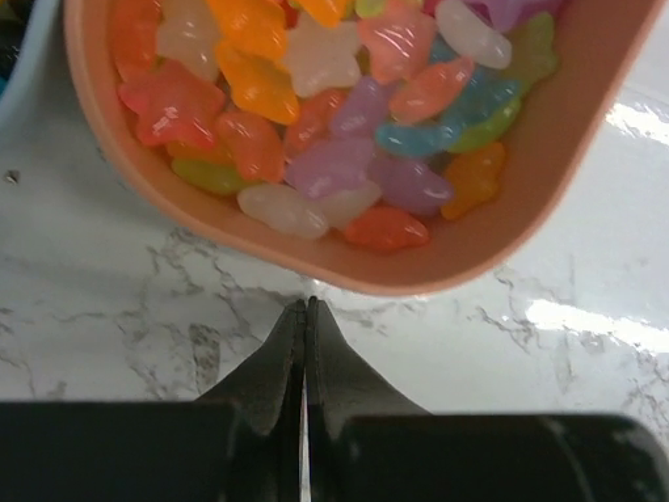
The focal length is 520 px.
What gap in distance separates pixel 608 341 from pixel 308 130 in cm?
13.9

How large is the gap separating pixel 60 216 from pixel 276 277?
5.9cm

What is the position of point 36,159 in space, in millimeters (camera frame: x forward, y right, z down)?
(123, -74, -23)

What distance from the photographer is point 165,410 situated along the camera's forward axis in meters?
0.03

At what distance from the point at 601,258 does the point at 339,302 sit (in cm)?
9.1

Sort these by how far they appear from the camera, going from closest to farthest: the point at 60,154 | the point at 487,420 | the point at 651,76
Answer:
the point at 487,420 < the point at 60,154 < the point at 651,76

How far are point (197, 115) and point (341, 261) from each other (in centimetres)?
4.4

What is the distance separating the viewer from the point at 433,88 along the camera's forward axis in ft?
0.38

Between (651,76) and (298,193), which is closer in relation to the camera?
(298,193)

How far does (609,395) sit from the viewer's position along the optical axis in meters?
0.19

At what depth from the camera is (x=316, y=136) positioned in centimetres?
11.5

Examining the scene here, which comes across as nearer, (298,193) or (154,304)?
(298,193)

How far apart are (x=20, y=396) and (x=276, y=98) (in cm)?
11.0

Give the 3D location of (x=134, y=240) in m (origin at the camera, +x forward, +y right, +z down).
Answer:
(0.135, -0.053, -0.003)

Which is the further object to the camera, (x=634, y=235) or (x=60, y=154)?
(x=634, y=235)

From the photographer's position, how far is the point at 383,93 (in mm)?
115

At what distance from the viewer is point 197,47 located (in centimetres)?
10.3

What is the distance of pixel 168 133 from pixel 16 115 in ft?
0.09

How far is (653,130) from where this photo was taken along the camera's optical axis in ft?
0.54

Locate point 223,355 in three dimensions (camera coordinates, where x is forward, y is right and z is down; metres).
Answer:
(0.151, -0.033, 0.031)

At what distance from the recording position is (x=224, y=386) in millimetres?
86

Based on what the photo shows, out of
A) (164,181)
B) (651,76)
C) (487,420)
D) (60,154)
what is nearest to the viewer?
(487,420)

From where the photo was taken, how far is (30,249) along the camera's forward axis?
0.13 metres
